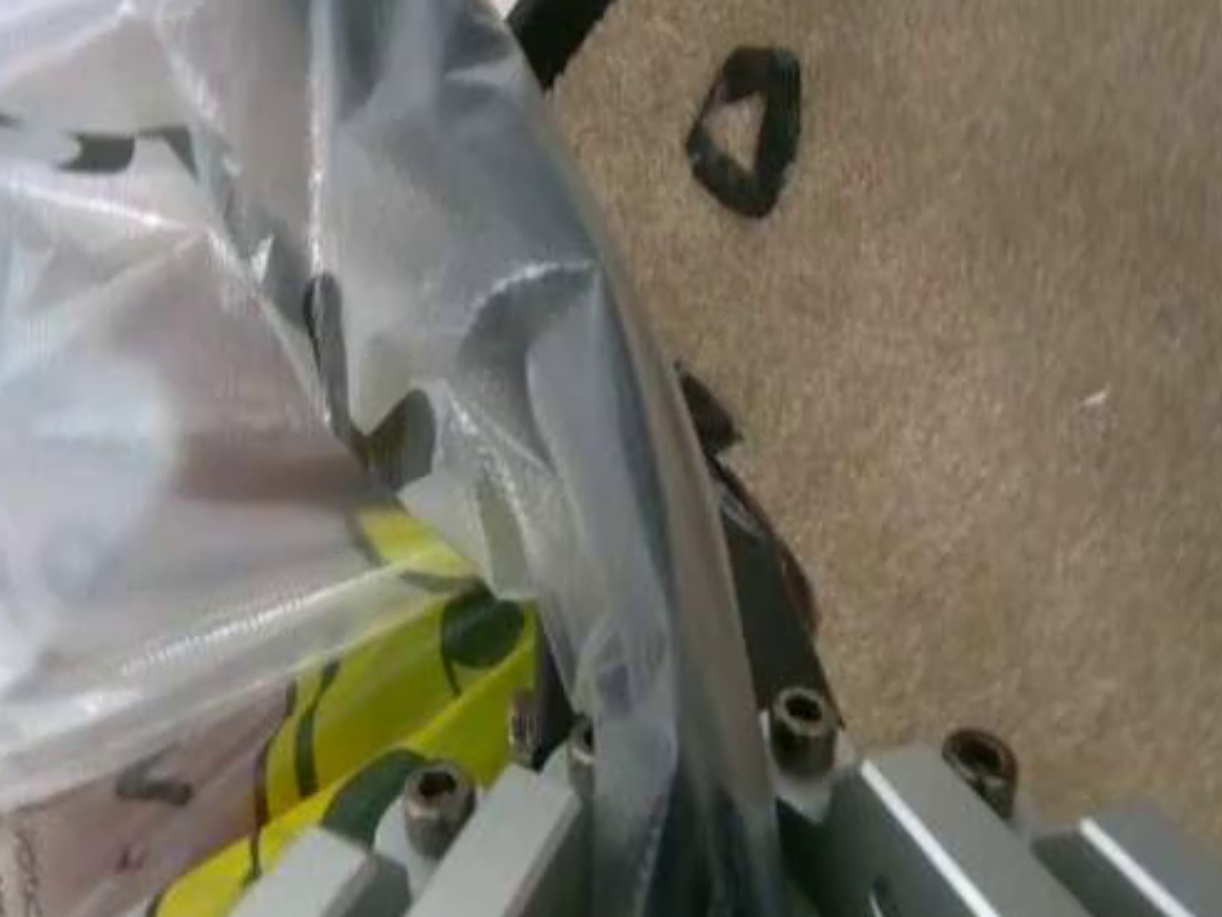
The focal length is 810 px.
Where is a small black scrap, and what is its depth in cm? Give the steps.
Position in the image: (753, 70)
Endpoints: (700, 108), (795, 144)
Span in the image = √((795 − 700)² + (144 − 108)²) = 102 px
True span ≈ 5.6 cm
Depth = focal length × true span ÷ span in the image = 810 × 5.6 ÷ 102 = 44.5 cm
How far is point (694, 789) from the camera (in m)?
0.090
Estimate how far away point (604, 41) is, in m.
0.470
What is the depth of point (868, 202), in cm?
39.0
